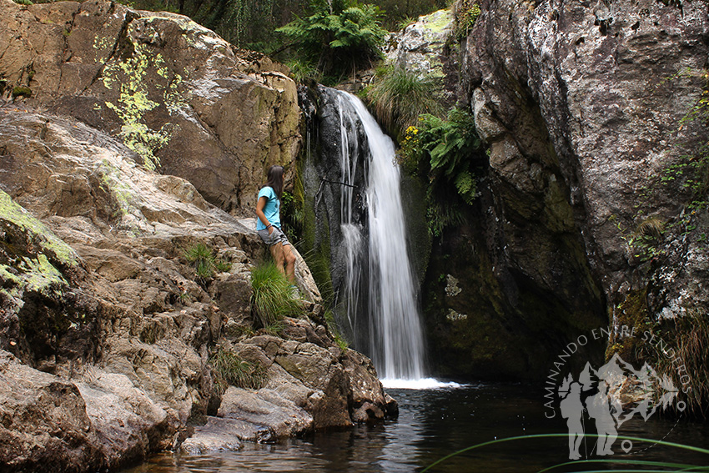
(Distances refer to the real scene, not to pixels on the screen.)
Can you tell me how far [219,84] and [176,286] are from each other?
4.87 meters

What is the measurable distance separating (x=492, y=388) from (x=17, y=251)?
802 cm

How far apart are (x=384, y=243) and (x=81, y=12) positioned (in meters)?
6.47

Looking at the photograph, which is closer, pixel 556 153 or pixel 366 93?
pixel 556 153

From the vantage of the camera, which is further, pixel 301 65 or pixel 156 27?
pixel 301 65

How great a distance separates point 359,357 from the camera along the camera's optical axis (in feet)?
21.0

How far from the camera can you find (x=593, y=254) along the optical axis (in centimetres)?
748

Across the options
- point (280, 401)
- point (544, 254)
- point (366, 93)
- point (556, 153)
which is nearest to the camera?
point (280, 401)

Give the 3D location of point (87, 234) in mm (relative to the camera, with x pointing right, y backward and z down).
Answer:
(-2725, -5512, -17)

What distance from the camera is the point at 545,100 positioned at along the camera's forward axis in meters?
7.70

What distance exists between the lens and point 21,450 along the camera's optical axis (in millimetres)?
2572

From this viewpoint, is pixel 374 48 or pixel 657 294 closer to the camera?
pixel 657 294

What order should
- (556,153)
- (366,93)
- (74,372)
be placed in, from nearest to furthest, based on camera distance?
(74,372), (556,153), (366,93)

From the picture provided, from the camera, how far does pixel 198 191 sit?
318 inches

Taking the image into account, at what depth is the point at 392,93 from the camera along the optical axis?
463 inches

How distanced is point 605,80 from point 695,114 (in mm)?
1138

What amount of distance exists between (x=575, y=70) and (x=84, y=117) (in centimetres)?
700

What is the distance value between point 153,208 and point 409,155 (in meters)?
5.66

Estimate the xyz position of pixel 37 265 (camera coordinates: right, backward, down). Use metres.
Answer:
(-2.20, -3.74, 0.20)

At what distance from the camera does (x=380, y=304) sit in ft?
34.1

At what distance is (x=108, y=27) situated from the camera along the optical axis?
866 centimetres

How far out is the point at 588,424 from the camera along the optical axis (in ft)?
18.0

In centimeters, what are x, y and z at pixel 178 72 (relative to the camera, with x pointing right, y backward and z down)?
(-290, -890, -269)
